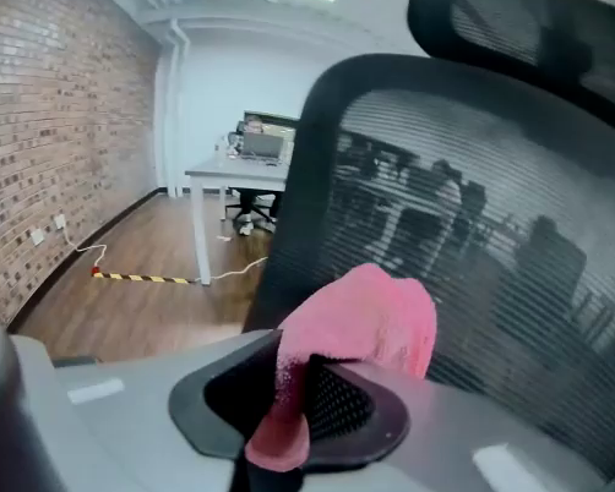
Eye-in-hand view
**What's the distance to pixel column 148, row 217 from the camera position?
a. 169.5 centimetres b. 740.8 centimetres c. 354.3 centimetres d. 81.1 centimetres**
a

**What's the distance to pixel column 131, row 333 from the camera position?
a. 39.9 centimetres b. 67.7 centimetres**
b

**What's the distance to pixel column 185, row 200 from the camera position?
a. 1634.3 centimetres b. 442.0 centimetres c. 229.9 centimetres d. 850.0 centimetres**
c

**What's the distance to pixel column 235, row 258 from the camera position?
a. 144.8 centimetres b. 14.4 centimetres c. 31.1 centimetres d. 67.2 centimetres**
a

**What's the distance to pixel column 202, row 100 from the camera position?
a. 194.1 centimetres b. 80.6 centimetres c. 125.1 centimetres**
a

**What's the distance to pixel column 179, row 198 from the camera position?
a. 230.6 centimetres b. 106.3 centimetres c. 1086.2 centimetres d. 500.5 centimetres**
a

